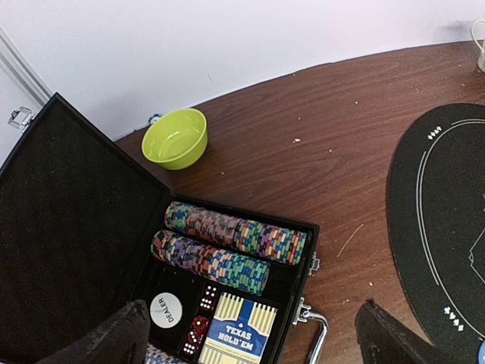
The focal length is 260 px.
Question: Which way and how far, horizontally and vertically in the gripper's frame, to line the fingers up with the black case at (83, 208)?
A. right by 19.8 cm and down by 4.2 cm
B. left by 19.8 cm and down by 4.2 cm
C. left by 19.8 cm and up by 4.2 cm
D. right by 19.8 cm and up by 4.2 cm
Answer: B.

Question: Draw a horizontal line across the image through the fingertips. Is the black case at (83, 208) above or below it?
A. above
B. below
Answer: A.

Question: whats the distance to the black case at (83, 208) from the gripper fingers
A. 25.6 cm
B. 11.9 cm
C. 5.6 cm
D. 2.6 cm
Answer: A.

